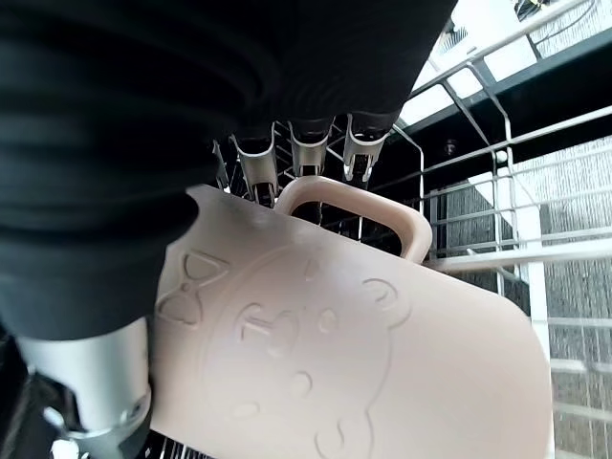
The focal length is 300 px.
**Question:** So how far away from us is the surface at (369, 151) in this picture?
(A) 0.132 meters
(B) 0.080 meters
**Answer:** (A)

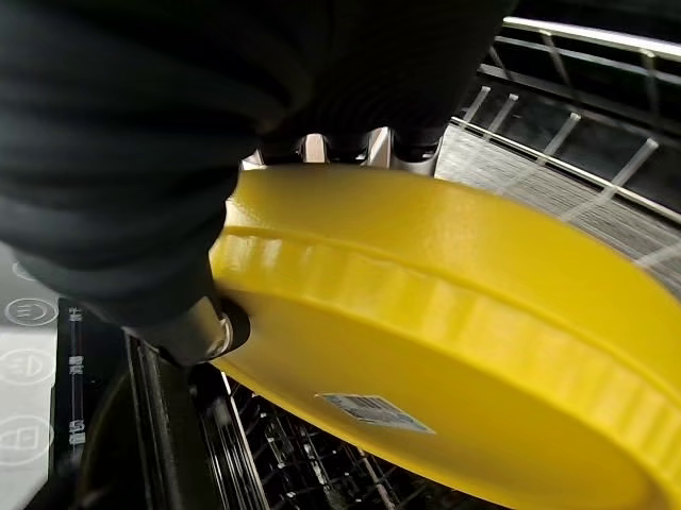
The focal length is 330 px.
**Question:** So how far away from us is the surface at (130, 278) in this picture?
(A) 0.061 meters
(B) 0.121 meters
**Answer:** (A)

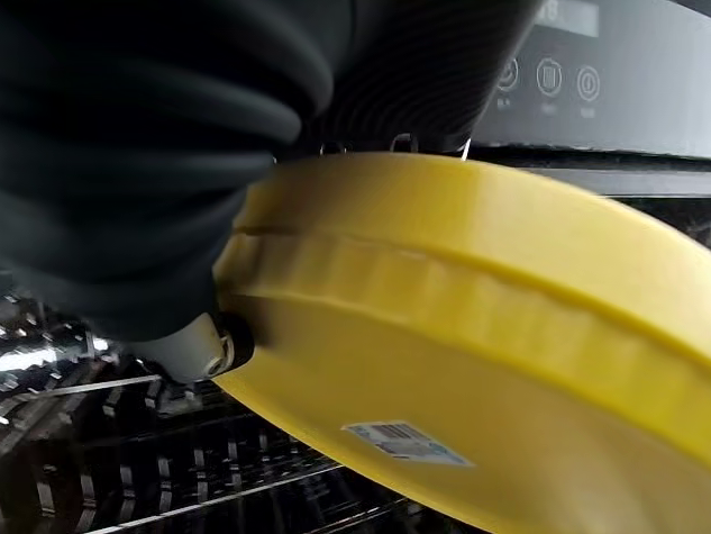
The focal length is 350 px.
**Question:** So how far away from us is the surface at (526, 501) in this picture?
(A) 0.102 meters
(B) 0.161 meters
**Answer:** (B)

